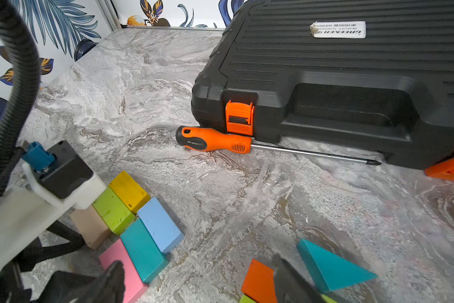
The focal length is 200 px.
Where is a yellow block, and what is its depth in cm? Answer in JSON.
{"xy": [130, 193], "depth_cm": 27.1}
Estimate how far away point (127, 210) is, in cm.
25.7
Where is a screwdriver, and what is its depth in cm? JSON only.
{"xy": [204, 139], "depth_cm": 27.7}
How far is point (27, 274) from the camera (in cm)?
24.7
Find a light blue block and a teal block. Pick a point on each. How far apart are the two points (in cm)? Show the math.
Light blue block: at (164, 231), depth ≈ 23.0 cm
Teal block: at (148, 259), depth ≈ 21.7 cm
Difference across the image ≈ 2.7 cm
Depth difference = 23.0 - 21.7 = 1.3 cm
Total distance = sqrt(difference across the image^2 + depth difference^2) = sqrt(2.7^2 + 1.3^2) = 3.0 cm
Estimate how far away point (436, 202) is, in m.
0.205
